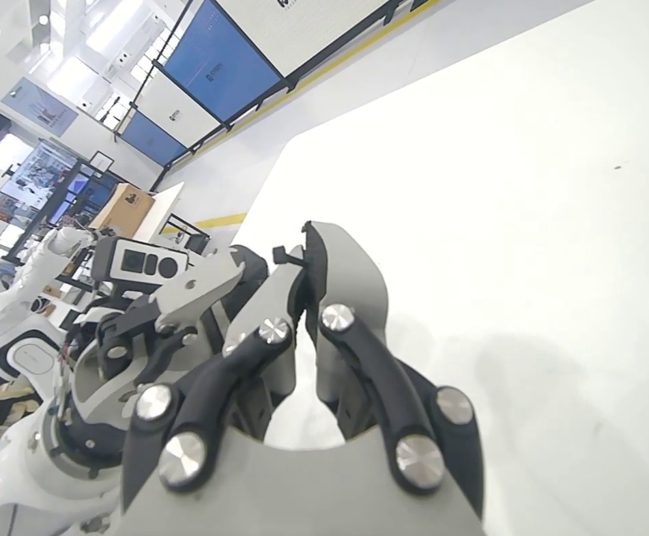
- From this vantage point, how far off is the spot at pixel column 418, row 320?
1: 0.43 m
2: 0.67 m
3: 1.04 m
4: 0.28 m
- 4
- I'd like to know the distance between the spot at pixel column 344, row 59 and the spot at pixel column 320, row 180.
1: 5.12 m
2: 1.24 m
3: 10.38 m
4: 2.52 m
- 4
- For this image, determine the depth of the spot at pixel column 257, row 62.
1: 2.86 m
2: 5.34 m
3: 18.64 m
4: 9.97 m
- 1
